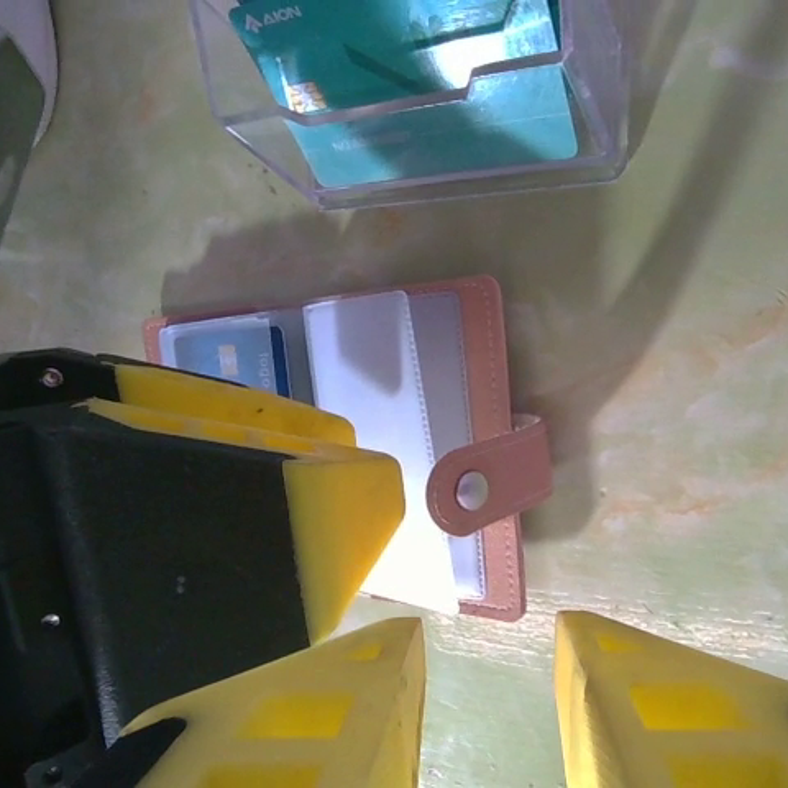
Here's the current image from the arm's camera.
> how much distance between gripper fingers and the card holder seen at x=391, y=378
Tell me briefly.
The gap is 115 mm.
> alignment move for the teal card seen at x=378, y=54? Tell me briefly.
Shift it 28 mm left and 83 mm up.
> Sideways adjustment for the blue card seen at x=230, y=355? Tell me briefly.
Something like 90 mm left.
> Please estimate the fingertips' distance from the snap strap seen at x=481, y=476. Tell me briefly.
I'd put it at 65 mm.
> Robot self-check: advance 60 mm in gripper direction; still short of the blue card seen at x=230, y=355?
Yes
